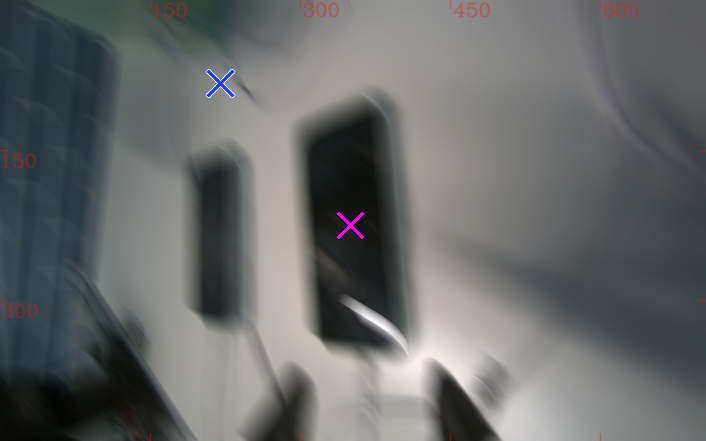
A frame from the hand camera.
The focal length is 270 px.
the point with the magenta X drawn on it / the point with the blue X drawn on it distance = 21.8 centimeters.
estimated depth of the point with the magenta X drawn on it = 18.1 centimeters.
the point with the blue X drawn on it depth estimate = 28.6 centimeters.
